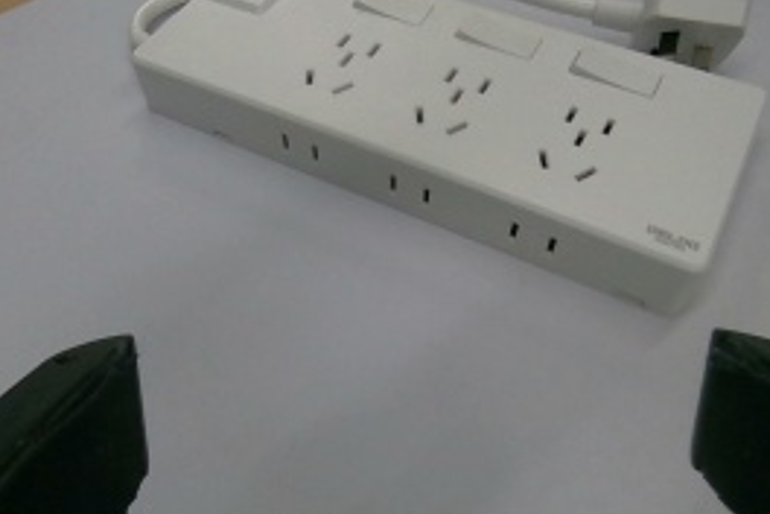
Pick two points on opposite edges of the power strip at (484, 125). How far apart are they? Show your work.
True size ≈ 20.9 cm
Edges: (170, 20), (726, 206)
Size in pixels = √((726 − 170)² + (206 − 20)²) = 586 px
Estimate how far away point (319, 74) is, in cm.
22.6
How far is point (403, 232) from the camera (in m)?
0.220
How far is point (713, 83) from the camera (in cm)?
21.4
